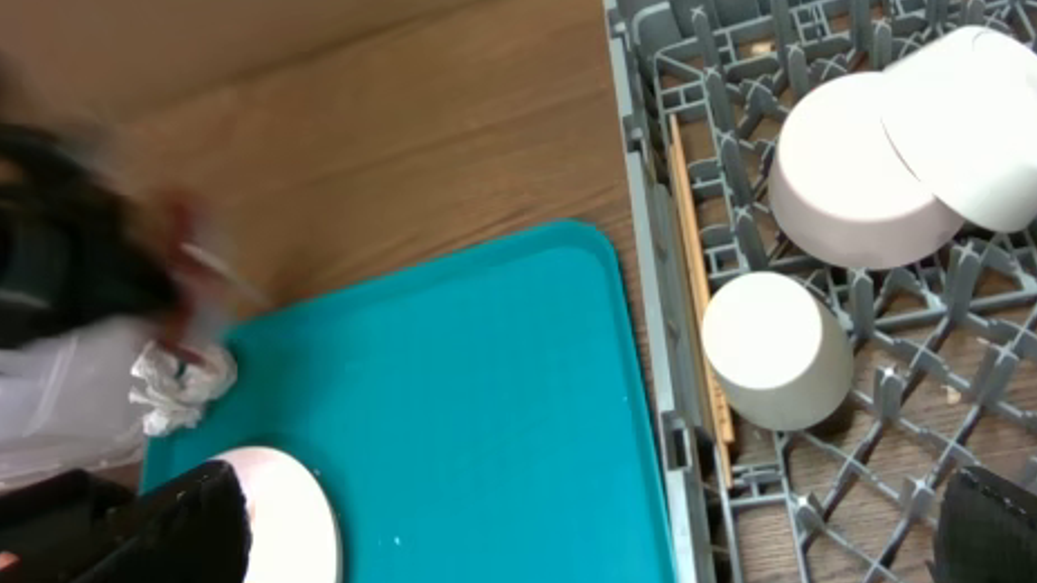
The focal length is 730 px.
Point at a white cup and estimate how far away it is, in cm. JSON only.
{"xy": [771, 337], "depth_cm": 33.8}
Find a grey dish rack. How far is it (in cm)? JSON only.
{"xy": [1015, 393], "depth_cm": 40.5}
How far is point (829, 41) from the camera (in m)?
0.530
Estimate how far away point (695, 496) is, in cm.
35.4
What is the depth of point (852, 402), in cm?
43.0
